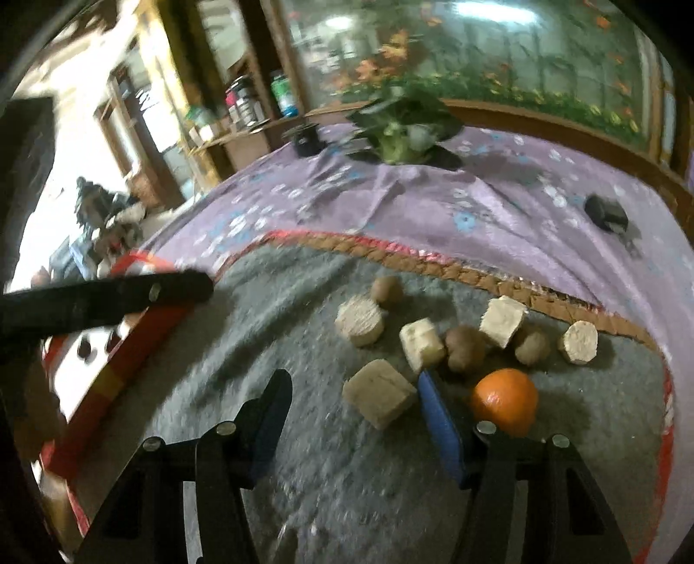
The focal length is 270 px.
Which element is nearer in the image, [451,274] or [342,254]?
[451,274]

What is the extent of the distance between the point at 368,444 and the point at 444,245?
0.509ft

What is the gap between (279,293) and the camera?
0.669ft

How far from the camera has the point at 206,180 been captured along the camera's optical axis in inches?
72.25

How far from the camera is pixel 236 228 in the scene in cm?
31.3

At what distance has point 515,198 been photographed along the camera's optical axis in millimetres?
237

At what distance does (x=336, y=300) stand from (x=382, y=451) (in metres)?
0.105

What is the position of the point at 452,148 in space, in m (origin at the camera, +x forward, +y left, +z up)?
(0.361, -0.169, 0.265)

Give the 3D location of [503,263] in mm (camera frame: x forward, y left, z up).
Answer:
(175, -115, 34)

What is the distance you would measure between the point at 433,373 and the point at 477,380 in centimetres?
4.0

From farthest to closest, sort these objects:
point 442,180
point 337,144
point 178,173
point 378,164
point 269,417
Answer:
point 178,173 → point 337,144 → point 378,164 → point 442,180 → point 269,417

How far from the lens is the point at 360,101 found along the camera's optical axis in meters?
1.042

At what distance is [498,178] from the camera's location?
27.1 centimetres

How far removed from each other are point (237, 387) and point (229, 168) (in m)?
2.280

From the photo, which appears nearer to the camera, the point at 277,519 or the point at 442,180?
the point at 277,519

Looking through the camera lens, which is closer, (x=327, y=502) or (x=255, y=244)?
(x=327, y=502)

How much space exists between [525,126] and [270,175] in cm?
106.0

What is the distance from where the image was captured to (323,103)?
1.133 meters

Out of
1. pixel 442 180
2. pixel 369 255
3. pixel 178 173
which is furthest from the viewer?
pixel 178 173

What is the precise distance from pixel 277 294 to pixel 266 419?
133mm

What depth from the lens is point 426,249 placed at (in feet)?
0.647

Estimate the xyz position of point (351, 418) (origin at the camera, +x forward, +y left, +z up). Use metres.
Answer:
(0.133, -0.001, -0.058)

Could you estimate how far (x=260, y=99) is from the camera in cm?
125.9
